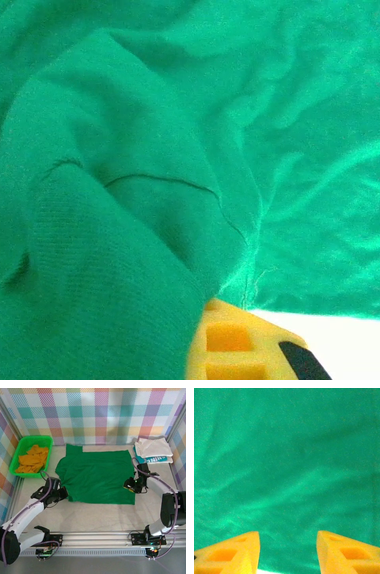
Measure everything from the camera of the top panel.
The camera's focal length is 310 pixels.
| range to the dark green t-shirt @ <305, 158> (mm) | 245 |
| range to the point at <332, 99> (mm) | 262 |
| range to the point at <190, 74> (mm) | 200 |
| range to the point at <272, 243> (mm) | 232 |
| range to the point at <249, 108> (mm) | 219 |
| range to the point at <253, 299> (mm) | 224 |
